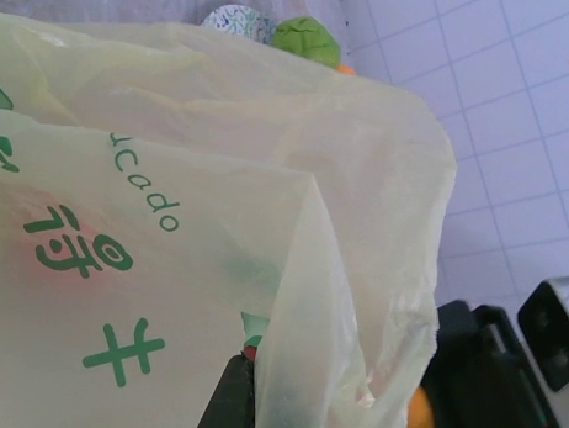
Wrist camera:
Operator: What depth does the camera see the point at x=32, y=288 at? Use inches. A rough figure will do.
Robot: 7
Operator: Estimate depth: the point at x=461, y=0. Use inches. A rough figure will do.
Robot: 28
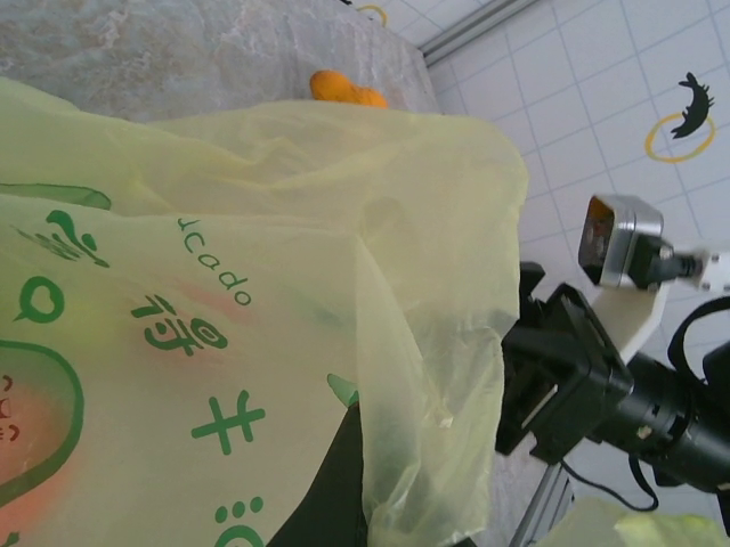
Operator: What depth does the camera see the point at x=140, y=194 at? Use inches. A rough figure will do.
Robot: 9
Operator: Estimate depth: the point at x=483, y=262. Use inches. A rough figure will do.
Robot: 7
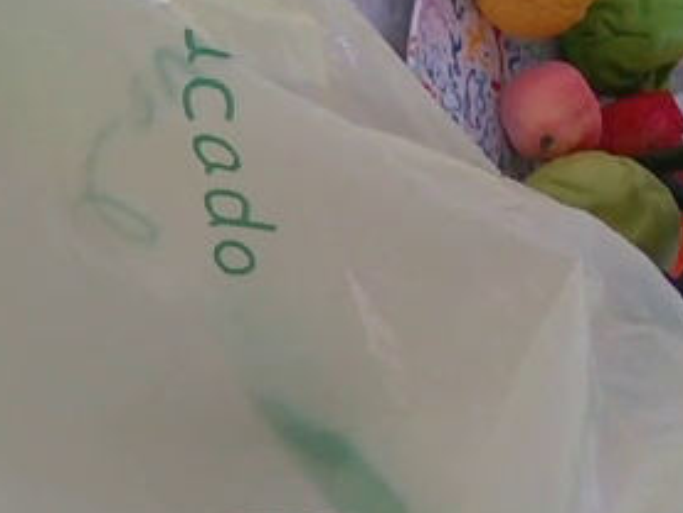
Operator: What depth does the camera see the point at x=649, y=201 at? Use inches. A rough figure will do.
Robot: 15
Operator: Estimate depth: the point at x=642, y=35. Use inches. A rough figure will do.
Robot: 17
